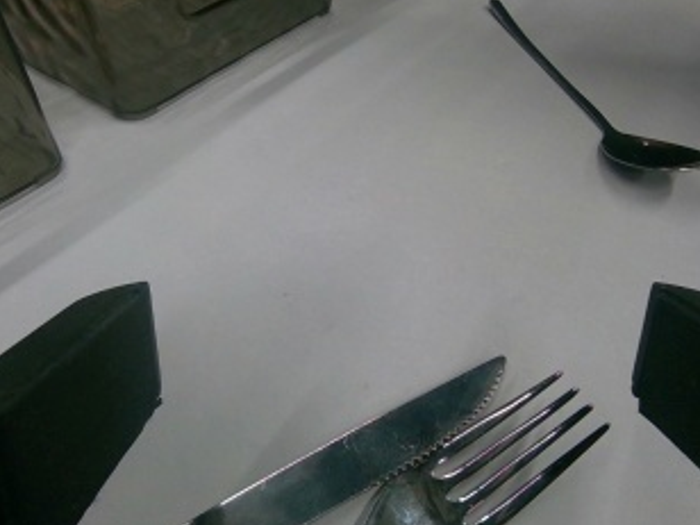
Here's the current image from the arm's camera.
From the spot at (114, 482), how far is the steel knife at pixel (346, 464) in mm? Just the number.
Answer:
57
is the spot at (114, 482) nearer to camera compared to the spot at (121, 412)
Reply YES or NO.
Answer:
NO
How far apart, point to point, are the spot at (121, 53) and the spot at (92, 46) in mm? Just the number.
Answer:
11
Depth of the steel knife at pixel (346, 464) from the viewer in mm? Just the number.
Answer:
125
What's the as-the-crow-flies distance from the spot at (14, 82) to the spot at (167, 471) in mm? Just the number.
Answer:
128
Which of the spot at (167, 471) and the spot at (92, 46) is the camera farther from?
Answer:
spot at (92, 46)
